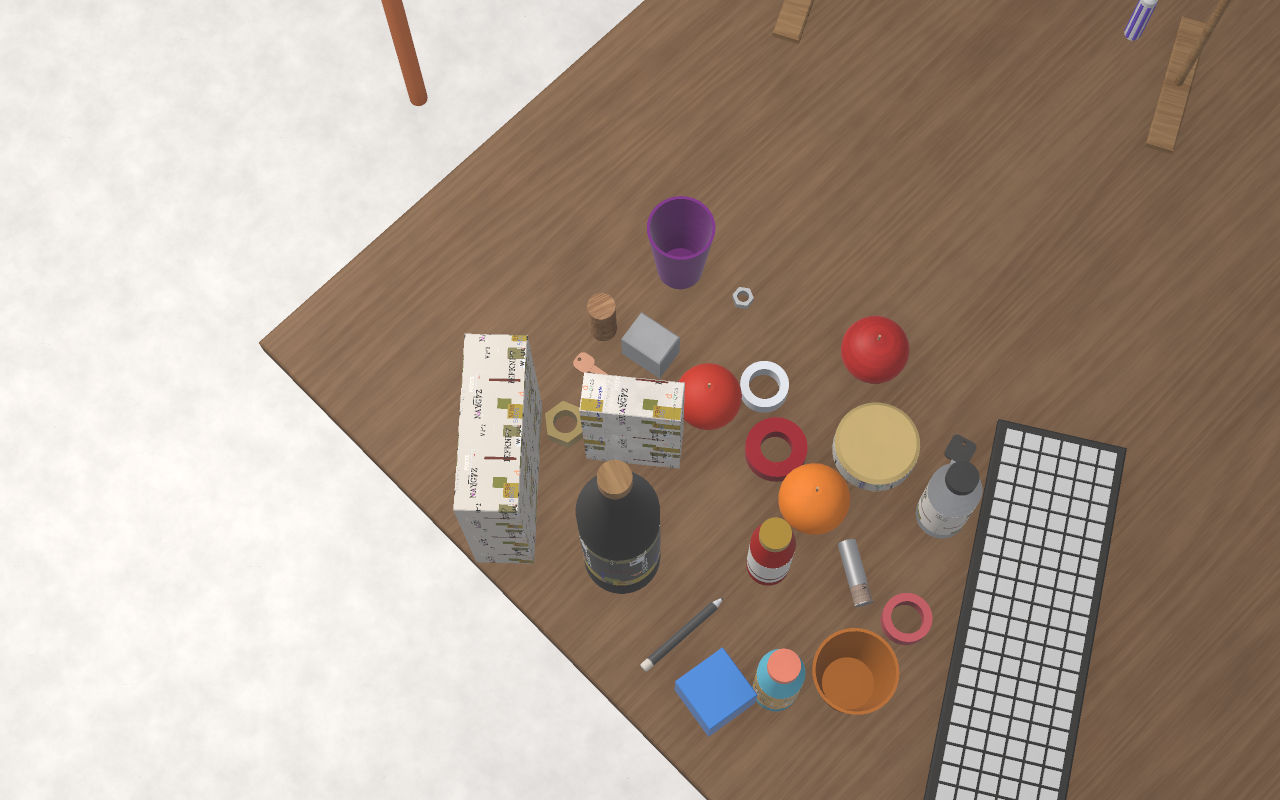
distance camera to the bottle seen at <771, 552> (m): 1.70
3D distance between the battery seen at <855, 572> and the can seen at <876, 446> (m): 0.13
the can seen at <876, 446> distance to camera (m): 1.81
the box seen at <632, 419> z-depth (m): 1.70
pixel <740, 658> to the bottle seen at <771, 552> dist (m): 0.14
direct distance the box seen at <632, 419>–pixel <872, 465> (m): 0.26
distance pixel <633, 453> to pixel <974, 739> (m): 0.43
